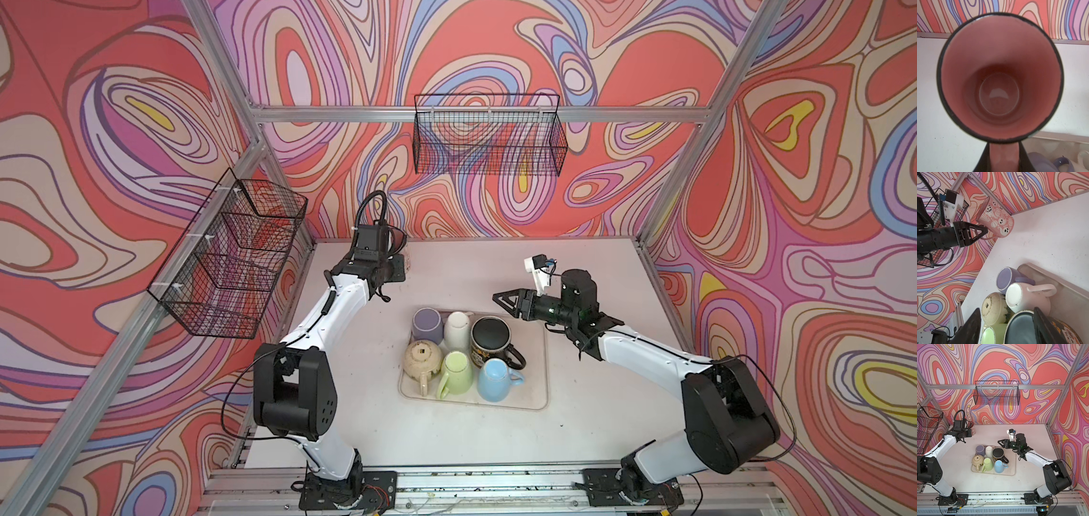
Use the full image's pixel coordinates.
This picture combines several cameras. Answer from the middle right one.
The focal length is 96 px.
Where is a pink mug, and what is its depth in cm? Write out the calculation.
Position in the image: (998, 219)
Edges: (988, 228), (1003, 209)
Apparent span = √((1003 − 988)² + (228 − 209)²) = 24 px
True span ≈ 8.2 cm
Distance = focal length × true span / apparent span = 96 × 8.2 / 24 = 32.8 cm
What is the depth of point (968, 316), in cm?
53.1
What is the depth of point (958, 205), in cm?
27.7
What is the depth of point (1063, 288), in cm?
24.6
